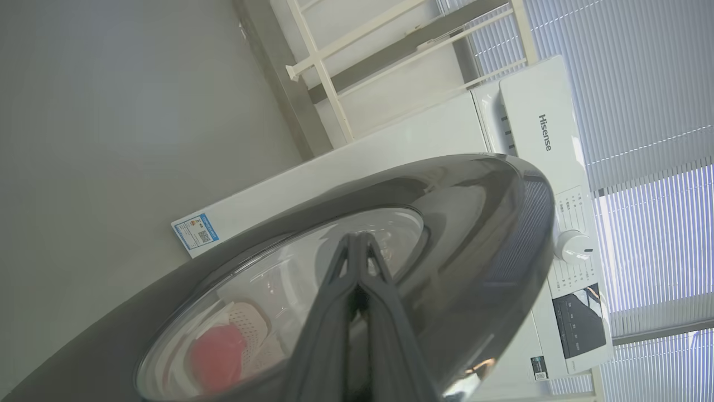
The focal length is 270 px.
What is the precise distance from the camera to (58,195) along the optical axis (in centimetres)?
47.1

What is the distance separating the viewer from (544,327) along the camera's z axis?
40.5 cm

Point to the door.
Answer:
(474, 223)

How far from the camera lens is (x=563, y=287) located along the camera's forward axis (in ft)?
1.247

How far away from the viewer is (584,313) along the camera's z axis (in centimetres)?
38.9

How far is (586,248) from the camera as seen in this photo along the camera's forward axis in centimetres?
35.3

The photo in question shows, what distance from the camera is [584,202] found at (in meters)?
0.343

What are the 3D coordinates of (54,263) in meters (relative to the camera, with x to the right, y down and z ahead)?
(-0.541, 0.082, 0.454)

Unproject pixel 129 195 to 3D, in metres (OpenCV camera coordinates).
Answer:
(-0.462, -0.044, 0.532)

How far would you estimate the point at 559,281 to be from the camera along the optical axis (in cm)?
37.6

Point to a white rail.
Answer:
(327,81)

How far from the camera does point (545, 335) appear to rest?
16.13 inches
